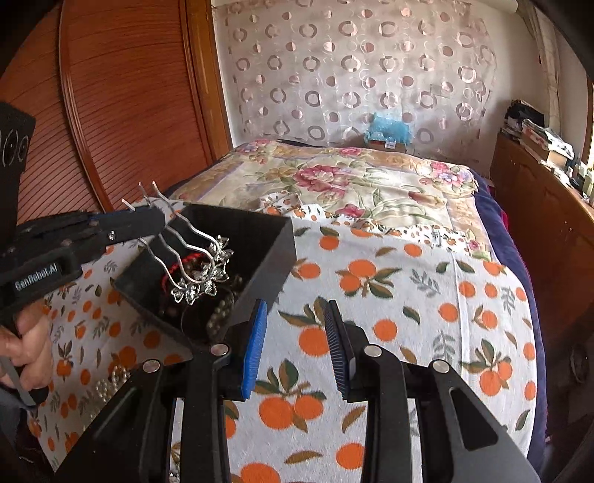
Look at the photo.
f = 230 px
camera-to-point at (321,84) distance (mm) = 1499
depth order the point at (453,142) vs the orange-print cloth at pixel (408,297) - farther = point at (453,142)
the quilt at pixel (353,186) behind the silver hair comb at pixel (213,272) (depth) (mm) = 706
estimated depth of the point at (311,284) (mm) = 213
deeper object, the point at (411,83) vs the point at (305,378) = point at (411,83)
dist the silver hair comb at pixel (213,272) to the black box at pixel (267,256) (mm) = 67
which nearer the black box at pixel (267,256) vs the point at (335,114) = black box at pixel (267,256)
